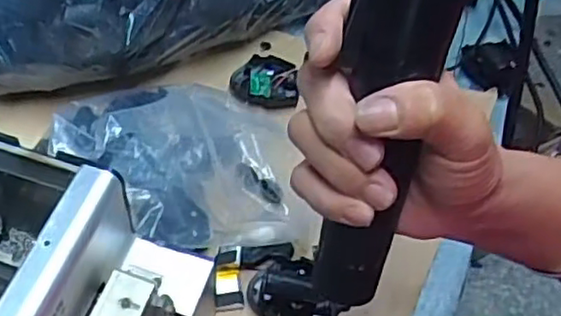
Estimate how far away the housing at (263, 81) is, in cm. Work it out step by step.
Edge pixels: (229, 83), (296, 82)
Physical size ≈ 6.0 cm
Size in the image = sqrt((296 - 229)^2 + (83 - 82)^2) = 67 px
Focal length ≈ 660 px
Distance = focal length * physical size / size in the image = 660 * 6.0 / 67 = 59.1 cm
